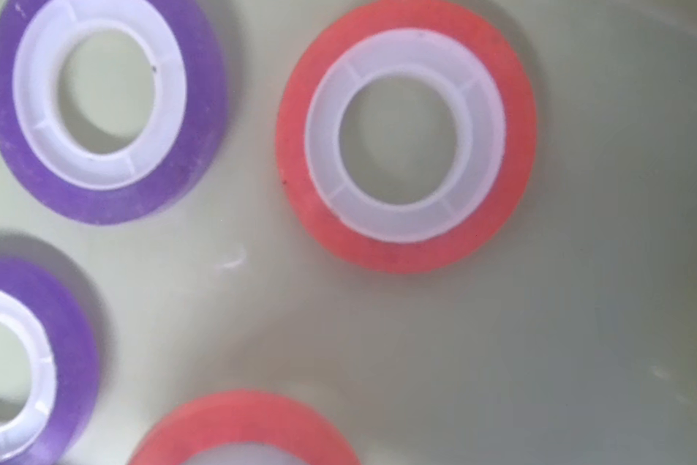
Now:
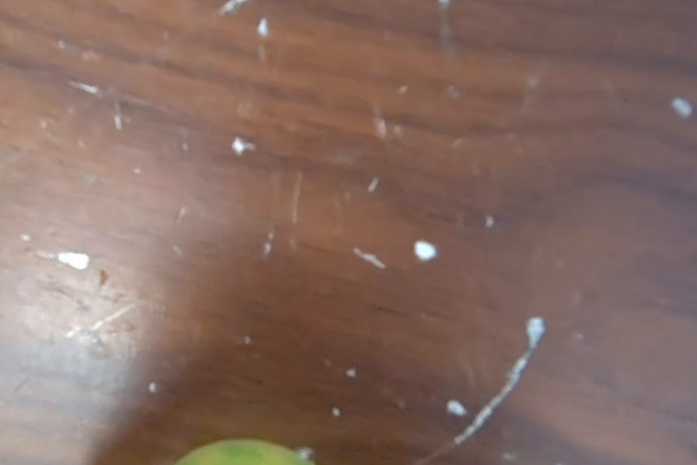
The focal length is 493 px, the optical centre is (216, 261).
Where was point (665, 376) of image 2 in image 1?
out of view
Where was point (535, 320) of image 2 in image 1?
out of view
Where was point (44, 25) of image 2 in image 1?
out of view
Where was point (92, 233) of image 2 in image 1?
out of view
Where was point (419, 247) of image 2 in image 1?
out of view
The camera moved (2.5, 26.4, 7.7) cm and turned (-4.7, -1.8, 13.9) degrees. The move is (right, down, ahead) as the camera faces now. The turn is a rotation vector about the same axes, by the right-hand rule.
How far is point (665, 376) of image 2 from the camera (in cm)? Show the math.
Match in image 1: out of view, so can't triangulate
Depth ≈ 9.0 cm
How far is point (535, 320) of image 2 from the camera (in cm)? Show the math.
Match in image 1: out of view, so can't triangulate
Depth ≈ 9.0 cm
